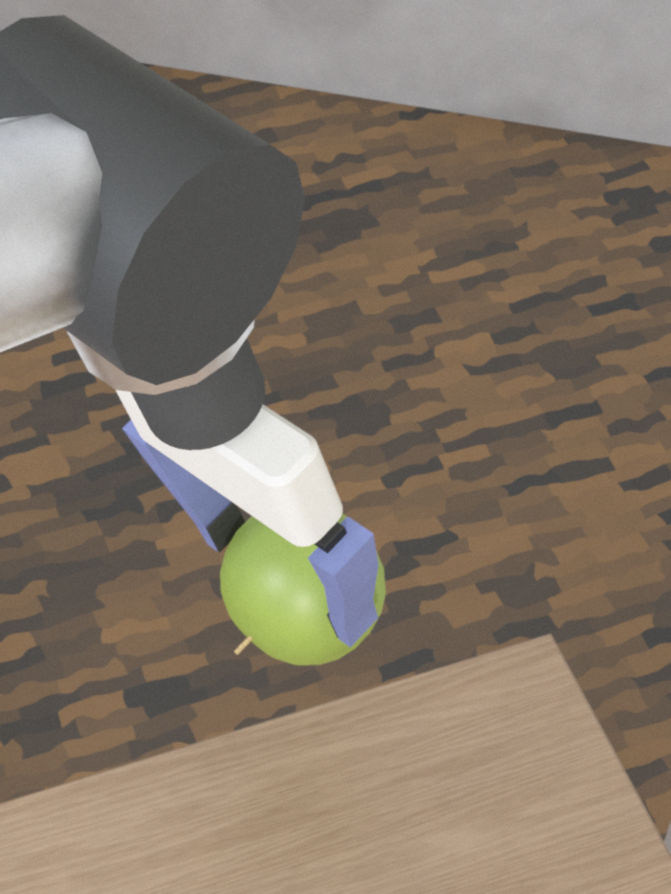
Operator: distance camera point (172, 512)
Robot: 2.23 m.
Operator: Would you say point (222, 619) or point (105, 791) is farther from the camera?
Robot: Point (222, 619).
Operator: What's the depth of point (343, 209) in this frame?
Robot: 2.58 m.
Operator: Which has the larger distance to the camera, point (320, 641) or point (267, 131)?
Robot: Point (267, 131).
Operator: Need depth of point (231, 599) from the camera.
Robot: 0.89 m.
